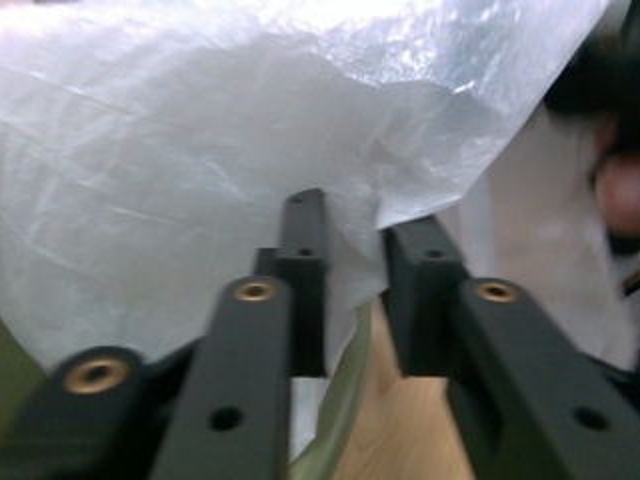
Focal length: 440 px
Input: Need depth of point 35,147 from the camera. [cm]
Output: Estimated at 14.3 centimetres.
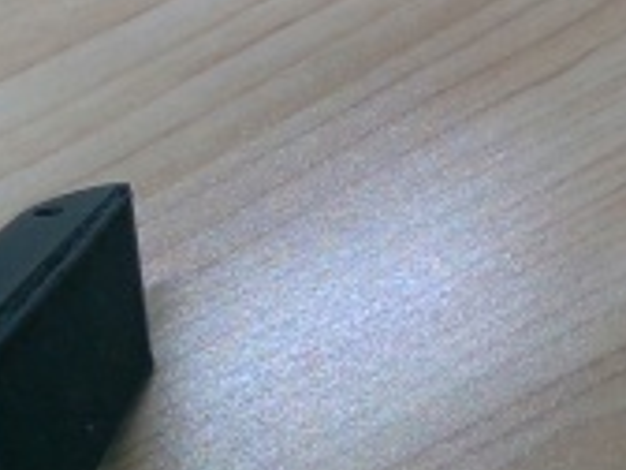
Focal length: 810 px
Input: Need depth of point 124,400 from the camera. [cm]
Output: Estimated at 9.9 centimetres.
